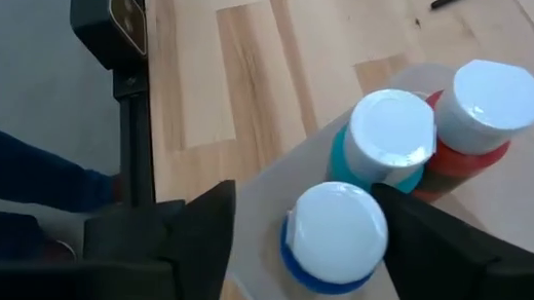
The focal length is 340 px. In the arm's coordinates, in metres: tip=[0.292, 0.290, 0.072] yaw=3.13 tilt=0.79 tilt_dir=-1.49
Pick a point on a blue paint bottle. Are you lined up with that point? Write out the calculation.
Blue paint bottle: at (334, 237)
Spot straight below the gripper: (308, 235)
Offset right in the picture: about 0.006 m
Offset up in the picture: about -0.016 m
Picture right, in the arm's axes = (cos(yaw), sin(yaw)) = (cos(3.13), sin(3.13)) = (-1.000, 0.012)
Picture up, in the arm's axes = (-sin(yaw), cos(yaw)) = (-0.012, -1.000)
Move = offset right * picture right + offset up * picture up = 0.006 * (-1.000, 0.012) + (-0.016) * (-0.012, -1.000) = (-0.006, 0.016) m
Target = tip + move = (0.292, 0.290) + (-0.006, 0.016) = (0.286, 0.306) m
Length of the move = sqrt((-0.006)^2 + 0.016^2) = 0.017 m
Lined up (within 0.02 m)? 0.017 < 0.02, so yes
